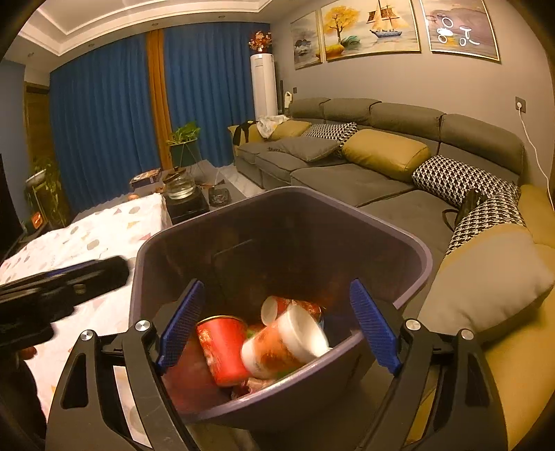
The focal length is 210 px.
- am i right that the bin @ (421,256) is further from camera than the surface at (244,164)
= no
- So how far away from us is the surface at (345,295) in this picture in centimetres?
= 24.9
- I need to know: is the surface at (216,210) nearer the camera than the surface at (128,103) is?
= yes
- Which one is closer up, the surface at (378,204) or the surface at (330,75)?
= surface at (378,204)
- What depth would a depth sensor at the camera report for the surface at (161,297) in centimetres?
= 20.1
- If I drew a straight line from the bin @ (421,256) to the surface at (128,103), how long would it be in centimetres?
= 332.7
